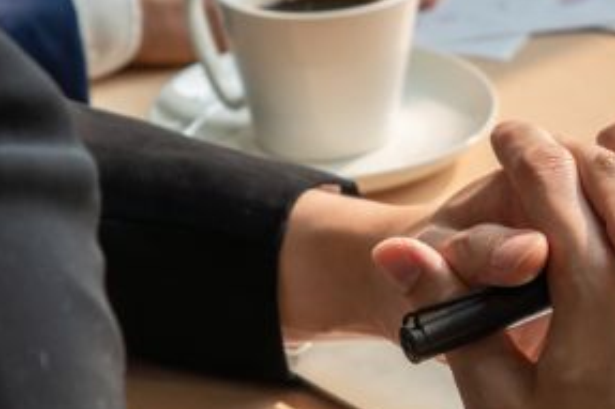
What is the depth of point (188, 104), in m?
1.17
